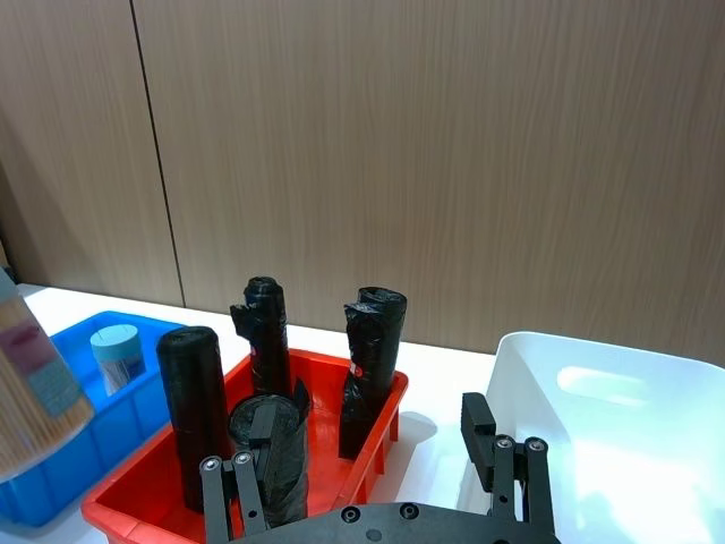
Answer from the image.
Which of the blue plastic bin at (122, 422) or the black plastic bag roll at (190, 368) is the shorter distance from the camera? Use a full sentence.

Depth-wise, of the blue plastic bin at (122, 422) and the black plastic bag roll at (190, 368), the nearer is the black plastic bag roll.

